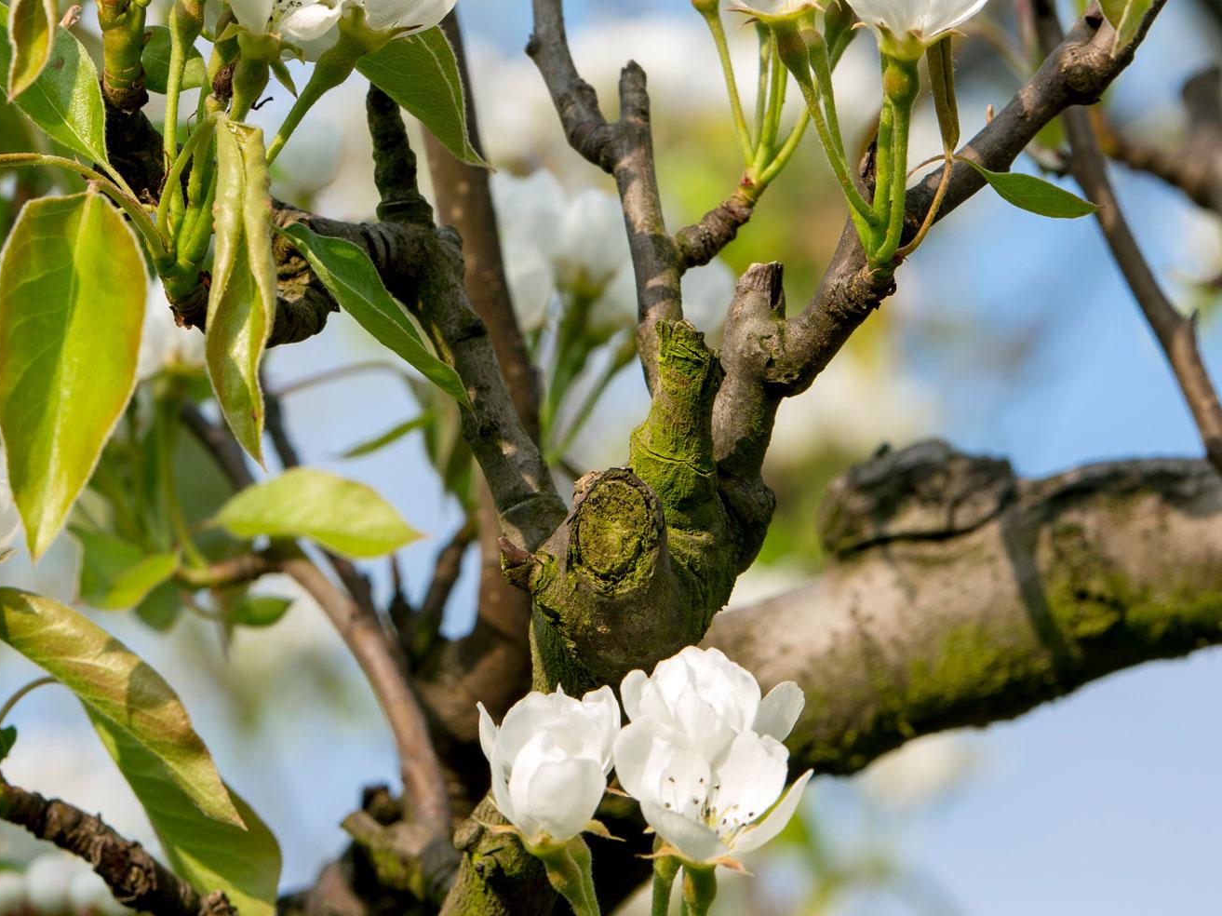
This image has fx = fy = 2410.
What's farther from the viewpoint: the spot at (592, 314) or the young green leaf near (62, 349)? spot at (592, 314)
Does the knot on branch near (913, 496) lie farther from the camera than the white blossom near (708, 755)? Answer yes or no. Yes
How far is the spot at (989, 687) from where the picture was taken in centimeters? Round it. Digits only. 53
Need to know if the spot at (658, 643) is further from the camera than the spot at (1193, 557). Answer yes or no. No
